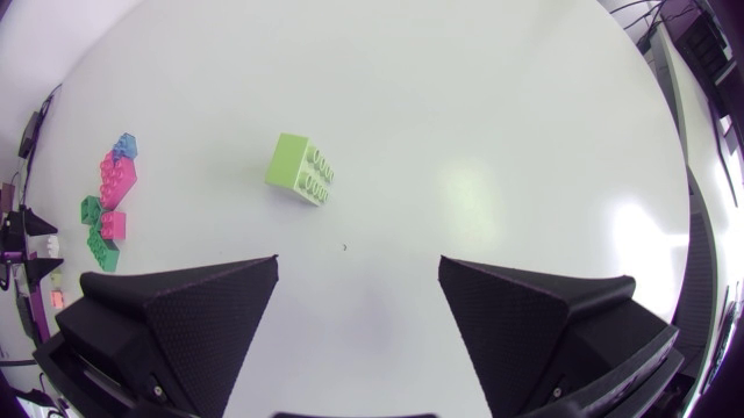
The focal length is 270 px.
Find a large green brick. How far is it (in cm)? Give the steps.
Pixel: (300, 173)
Edge pixels: (293, 192), (313, 145)
Apparent size = √((313 − 293)² + (192 − 145)²) = 51 px
Real size ≈ 2.9 cm
Depth = focal length × real size / apparent size = 270 × 2.9 / 51 = 15.4 cm
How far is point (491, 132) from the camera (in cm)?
20.0
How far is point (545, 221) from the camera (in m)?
0.18
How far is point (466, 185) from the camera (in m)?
0.19
